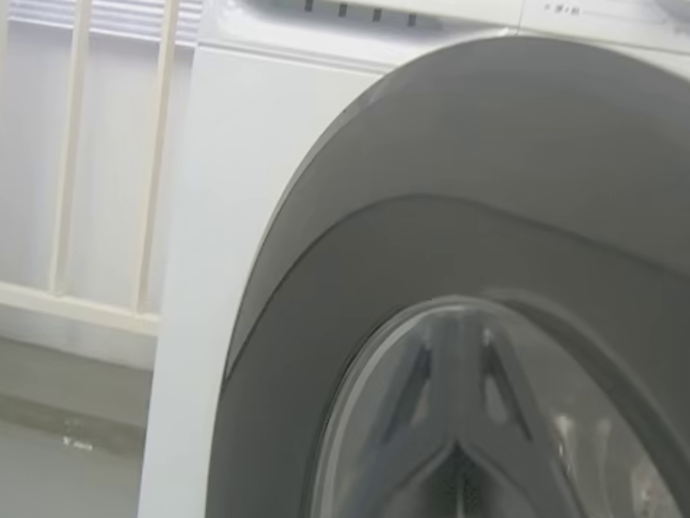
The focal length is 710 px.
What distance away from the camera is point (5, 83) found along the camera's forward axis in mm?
1369

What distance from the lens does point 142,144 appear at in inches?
51.91

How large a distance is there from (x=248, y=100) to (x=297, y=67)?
0.117ft

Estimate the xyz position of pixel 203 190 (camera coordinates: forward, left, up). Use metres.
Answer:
(0.449, 0.082, 0.041)

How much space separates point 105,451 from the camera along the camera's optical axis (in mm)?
1357

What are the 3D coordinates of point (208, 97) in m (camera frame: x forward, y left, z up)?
(0.439, 0.079, 0.095)

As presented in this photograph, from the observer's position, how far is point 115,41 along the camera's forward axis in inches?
51.13

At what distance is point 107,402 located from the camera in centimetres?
139.4

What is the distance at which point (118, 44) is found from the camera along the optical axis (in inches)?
51.13

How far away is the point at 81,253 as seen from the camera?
1.391 meters

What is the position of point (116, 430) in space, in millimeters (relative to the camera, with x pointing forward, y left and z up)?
(1353, 384, -295)

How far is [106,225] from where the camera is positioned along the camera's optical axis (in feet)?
4.486

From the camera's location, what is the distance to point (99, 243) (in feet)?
4.519
